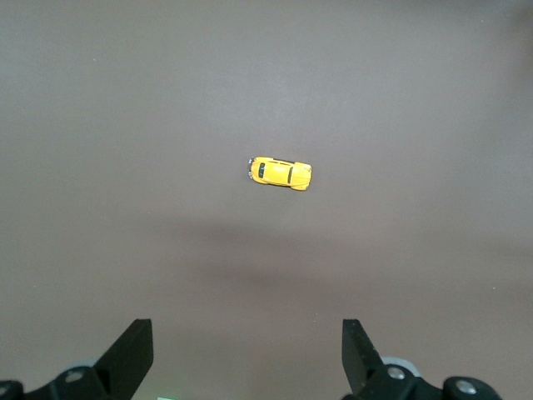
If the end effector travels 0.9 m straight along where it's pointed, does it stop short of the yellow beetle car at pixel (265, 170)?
no
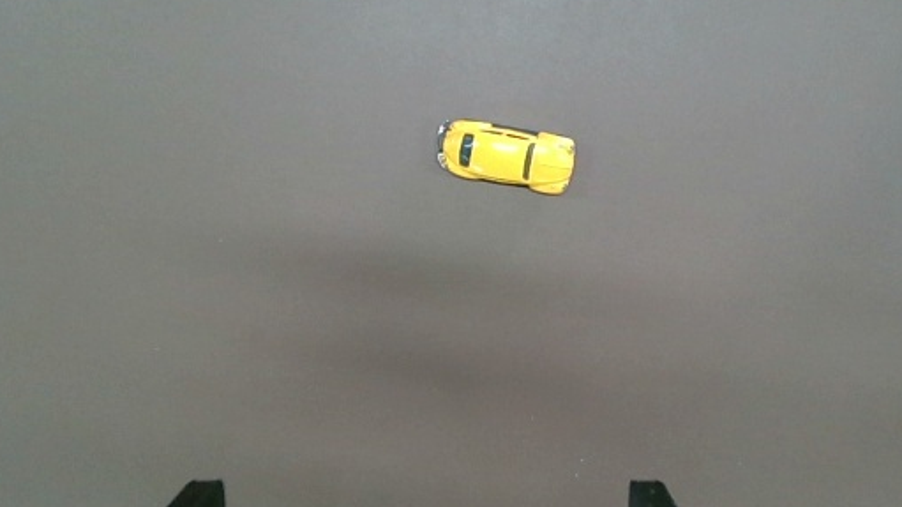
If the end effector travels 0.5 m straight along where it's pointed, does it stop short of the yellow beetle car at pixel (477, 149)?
no
